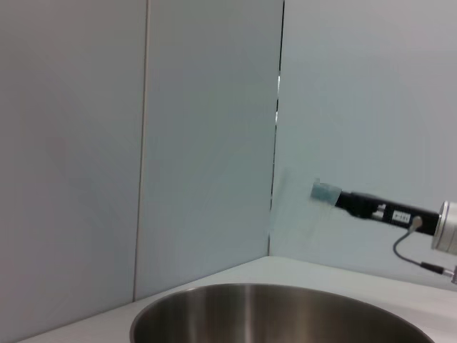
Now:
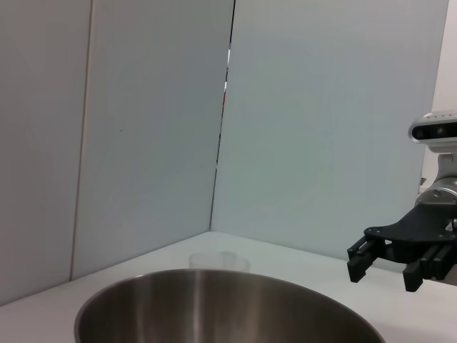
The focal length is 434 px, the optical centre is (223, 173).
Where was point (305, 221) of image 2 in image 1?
[365, 242]
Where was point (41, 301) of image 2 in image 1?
[106, 319]
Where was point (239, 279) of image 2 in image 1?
[289, 293]
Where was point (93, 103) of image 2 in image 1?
[149, 134]
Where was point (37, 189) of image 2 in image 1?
[101, 214]
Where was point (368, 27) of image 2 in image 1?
[416, 43]
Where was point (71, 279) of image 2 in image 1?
[133, 300]
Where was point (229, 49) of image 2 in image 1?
[279, 76]
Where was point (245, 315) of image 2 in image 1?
[296, 328]
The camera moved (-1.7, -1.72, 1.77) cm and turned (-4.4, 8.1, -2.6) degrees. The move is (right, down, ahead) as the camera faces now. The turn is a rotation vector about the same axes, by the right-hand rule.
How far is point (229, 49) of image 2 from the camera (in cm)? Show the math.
Match in image 1: (279, 76)
Lens distortion: small
Without the rotation = (279, 76) rotated by (4.4, -8.1, 2.6) degrees = (223, 43)
Parallax in x = 223 - 229 = -6 px, too small to triangulate
Estimated depth ≈ 91.4 cm
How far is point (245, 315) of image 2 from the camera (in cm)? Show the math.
Match in image 1: (296, 328)
Lens distortion: small
Without the rotation = (296, 328) rotated by (4.4, -8.1, 2.6) degrees = (227, 291)
Parallax in y = 291 - 315 = -24 px
Pixels from centre = 291 - 173 = 118 px
Depth = (focal length * move down - pixels from centre * move ahead) / parallax = (434 * (-1.72) - 118 * 1.77) / (-24) = (-746.48 - 208.86) / (-24) = -955.34 / (-24) = 39.8 cm
